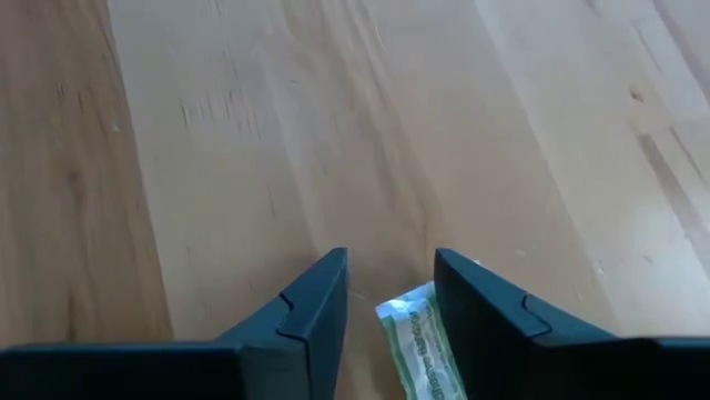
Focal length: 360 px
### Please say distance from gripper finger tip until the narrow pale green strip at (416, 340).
~0.9 in

